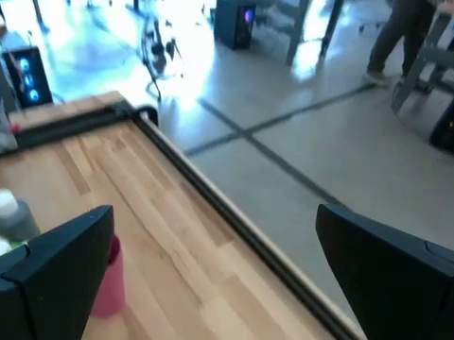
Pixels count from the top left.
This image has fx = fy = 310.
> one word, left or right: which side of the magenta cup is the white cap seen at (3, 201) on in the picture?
left
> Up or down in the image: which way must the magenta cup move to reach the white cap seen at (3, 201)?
up
